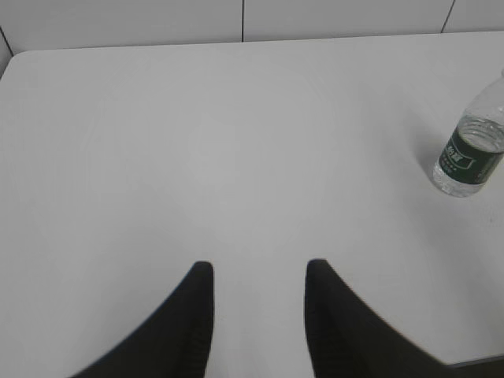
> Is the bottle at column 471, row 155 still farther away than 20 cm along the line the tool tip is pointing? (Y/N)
Y.
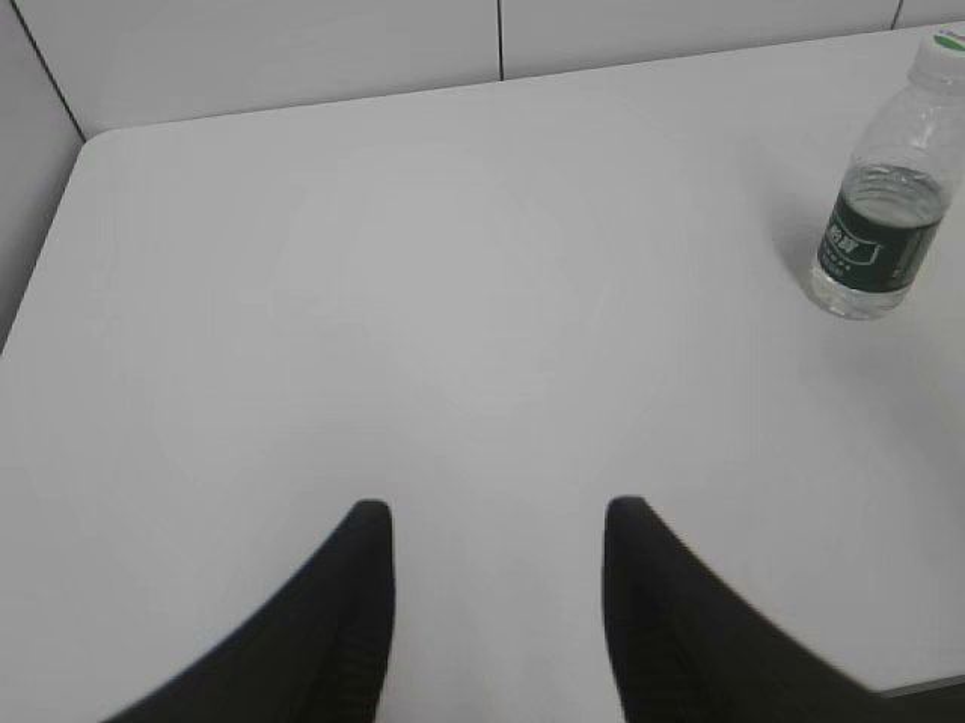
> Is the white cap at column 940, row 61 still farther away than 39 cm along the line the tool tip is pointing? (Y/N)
N.
